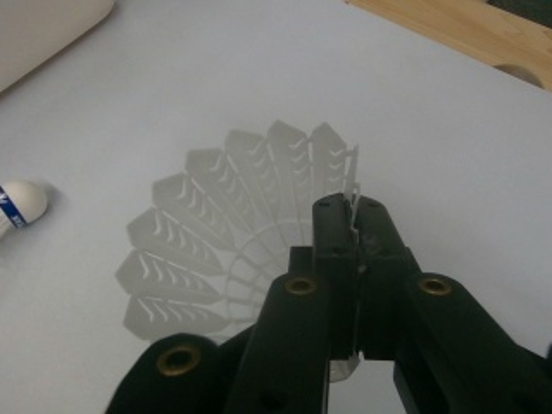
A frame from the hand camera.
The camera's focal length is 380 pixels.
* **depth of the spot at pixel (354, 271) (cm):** 7.9
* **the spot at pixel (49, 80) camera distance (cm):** 29.2
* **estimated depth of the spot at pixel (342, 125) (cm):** 26.1
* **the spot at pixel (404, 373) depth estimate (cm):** 6.9
